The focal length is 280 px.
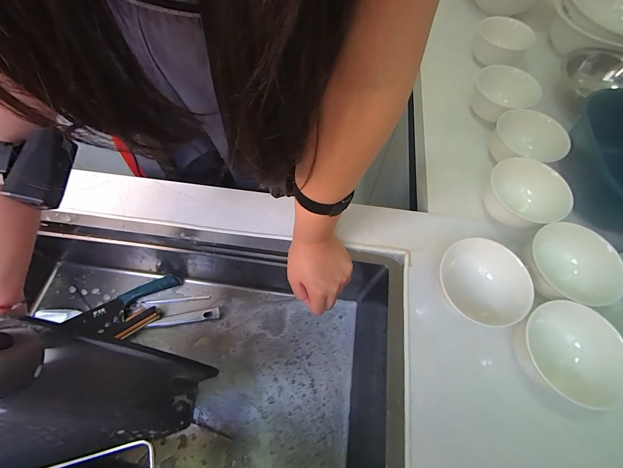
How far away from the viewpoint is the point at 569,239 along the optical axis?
1.251 feet

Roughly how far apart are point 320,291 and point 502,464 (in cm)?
31.4

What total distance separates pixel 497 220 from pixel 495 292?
4.76 inches

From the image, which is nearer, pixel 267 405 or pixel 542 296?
pixel 542 296

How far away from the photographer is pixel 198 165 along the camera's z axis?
0.57m

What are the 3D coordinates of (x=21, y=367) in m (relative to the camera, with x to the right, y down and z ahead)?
(-0.226, 0.104, 0.216)

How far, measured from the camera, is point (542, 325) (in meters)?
0.37

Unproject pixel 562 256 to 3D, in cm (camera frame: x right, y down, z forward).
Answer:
(35.4, 3.2, 39.2)

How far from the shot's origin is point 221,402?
51.8cm

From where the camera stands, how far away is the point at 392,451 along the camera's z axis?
316 millimetres

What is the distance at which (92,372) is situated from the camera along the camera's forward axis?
272 mm

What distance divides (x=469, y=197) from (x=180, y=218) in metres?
0.47

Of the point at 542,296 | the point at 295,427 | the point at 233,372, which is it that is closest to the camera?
the point at 542,296

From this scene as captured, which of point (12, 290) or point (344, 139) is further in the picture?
point (12, 290)

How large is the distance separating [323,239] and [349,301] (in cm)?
25.6

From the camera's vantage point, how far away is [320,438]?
490mm

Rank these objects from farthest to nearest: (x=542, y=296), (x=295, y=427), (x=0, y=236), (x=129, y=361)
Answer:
(x=295, y=427), (x=542, y=296), (x=129, y=361), (x=0, y=236)

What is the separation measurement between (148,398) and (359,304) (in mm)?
389

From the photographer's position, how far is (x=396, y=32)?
0.488 ft

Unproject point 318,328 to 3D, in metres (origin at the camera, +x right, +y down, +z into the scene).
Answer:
(0.014, 0.195, 0.571)

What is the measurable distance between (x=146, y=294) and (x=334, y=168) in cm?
54.5

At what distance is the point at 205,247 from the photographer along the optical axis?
1.460 ft

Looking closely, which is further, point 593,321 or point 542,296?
point 542,296
